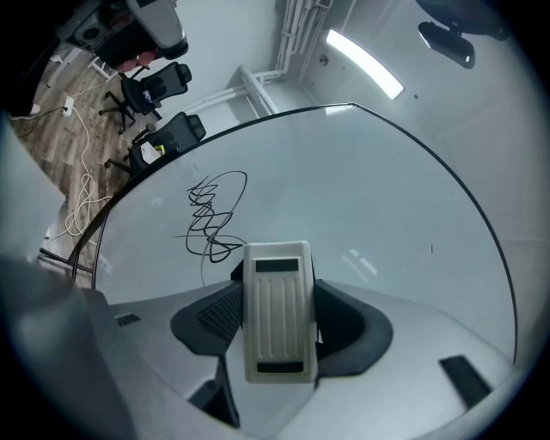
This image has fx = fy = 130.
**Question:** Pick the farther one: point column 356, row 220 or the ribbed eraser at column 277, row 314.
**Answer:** point column 356, row 220

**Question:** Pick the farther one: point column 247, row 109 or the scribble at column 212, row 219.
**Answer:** point column 247, row 109

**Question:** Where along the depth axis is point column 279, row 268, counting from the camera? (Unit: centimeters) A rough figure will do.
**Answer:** 9cm

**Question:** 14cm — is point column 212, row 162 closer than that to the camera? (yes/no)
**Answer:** no

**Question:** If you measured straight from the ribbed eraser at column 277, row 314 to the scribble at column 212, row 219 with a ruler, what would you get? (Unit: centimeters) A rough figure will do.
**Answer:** 13cm

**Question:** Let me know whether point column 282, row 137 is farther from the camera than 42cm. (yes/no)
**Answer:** no

